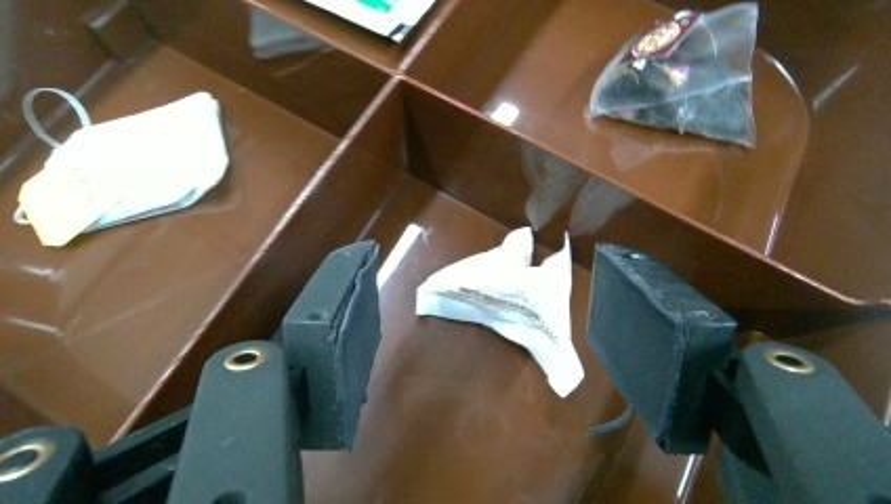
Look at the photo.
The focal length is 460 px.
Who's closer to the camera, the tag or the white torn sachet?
The white torn sachet.

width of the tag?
Around 0.024 m.

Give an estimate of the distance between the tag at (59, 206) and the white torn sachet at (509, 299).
Around 0.146 m.

